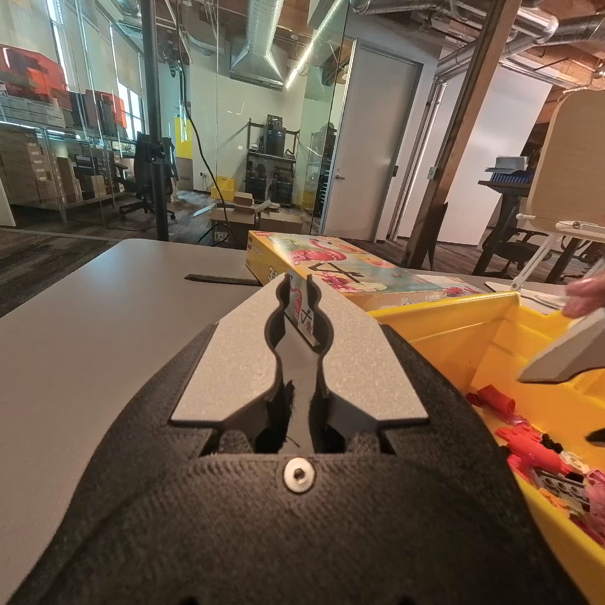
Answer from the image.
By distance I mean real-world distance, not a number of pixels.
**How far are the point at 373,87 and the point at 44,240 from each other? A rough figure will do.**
about 4.2 m

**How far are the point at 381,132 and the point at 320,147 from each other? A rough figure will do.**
about 0.9 m

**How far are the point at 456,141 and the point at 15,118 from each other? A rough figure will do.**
about 4.0 m

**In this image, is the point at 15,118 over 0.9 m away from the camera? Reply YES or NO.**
YES

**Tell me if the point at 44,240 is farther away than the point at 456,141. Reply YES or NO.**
NO

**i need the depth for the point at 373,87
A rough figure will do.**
about 3.4 m

